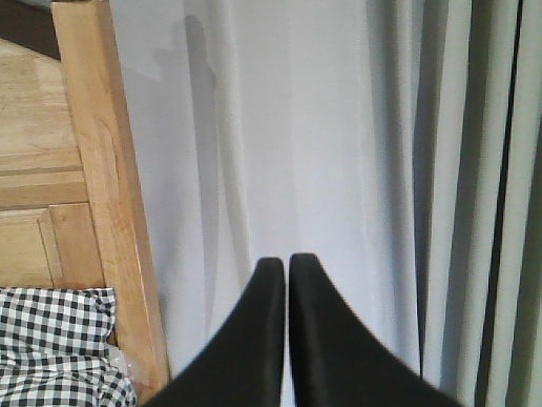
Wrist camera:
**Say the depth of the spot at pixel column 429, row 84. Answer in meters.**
about 0.941 m

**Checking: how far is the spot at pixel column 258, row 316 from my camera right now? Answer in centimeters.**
about 9.2 cm

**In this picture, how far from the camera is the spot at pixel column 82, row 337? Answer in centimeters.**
about 82.9 cm

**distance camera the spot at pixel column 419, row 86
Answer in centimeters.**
about 94.7 cm

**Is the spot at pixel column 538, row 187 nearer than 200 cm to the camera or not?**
yes

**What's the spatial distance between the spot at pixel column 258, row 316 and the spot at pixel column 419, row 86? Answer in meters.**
about 0.930 m

